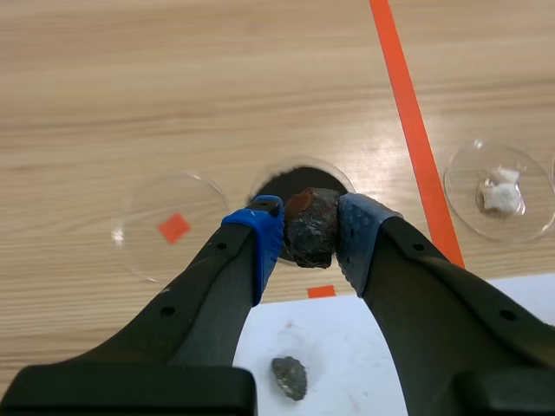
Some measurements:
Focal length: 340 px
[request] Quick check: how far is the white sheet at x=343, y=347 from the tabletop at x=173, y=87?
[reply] Looks like 27.0 centimeters.
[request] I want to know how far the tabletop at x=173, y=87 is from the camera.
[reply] The camera is 32.0 centimeters from the tabletop at x=173, y=87.
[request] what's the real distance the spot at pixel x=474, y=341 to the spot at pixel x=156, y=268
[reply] It comes to 23.0 centimeters.
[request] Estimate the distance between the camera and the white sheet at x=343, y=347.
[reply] It's roughly 23.6 centimeters from the lens.
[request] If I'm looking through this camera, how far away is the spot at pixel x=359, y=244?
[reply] Maybe 11.8 centimeters.
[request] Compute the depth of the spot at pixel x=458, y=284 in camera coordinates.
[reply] It's roughly 7.8 centimeters from the lens.
